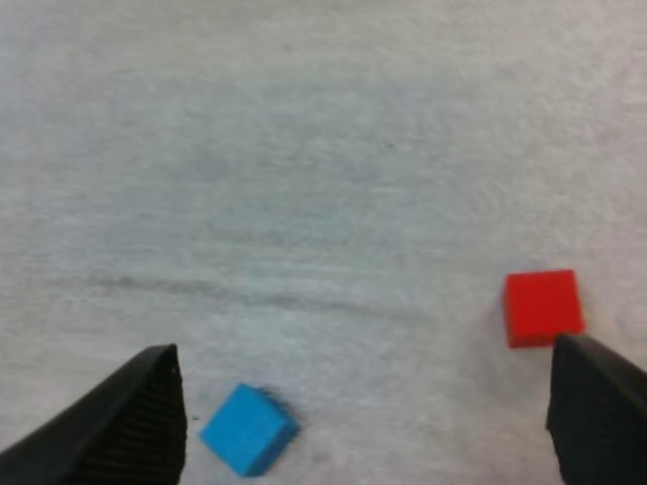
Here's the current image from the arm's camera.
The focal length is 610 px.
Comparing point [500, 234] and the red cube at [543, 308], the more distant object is point [500, 234].
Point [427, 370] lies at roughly 0.400 m from the camera.
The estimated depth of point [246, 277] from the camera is 0.448 m.
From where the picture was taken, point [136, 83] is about 0.537 m away.
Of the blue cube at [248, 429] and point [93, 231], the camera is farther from point [93, 231].
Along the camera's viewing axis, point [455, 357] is 0.400 m out.
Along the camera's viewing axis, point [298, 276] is 0.441 m out.
